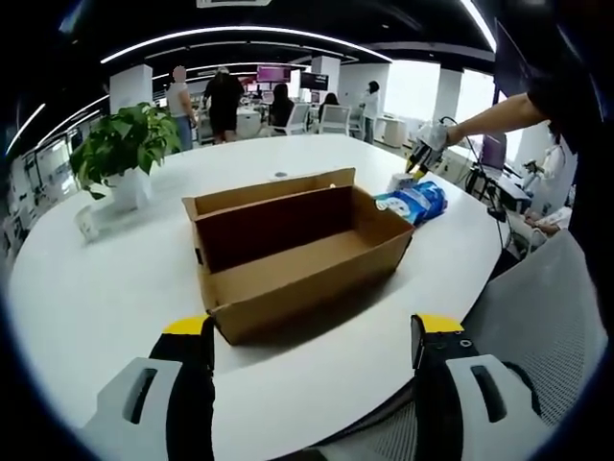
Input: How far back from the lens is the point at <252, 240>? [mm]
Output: ~319 mm
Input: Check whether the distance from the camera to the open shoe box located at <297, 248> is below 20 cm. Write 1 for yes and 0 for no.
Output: 0
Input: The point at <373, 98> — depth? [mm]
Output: ~3111 mm
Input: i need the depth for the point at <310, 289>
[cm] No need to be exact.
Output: ~21 cm
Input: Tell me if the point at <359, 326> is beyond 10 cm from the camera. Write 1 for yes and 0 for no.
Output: 1
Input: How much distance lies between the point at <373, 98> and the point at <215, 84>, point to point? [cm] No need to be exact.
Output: ~274 cm
